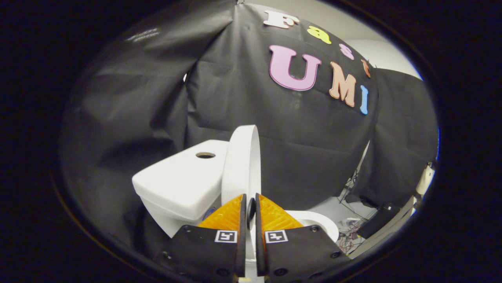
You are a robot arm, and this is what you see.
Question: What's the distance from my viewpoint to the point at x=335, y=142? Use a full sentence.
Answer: The z-distance from the camera to the point at x=335, y=142 is 0.732 m.

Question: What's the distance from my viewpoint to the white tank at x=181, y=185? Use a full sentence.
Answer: The z-distance from the camera to the white tank at x=181, y=185 is 0.148 m.

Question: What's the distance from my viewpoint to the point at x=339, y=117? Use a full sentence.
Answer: The z-distance from the camera to the point at x=339, y=117 is 0.694 m.

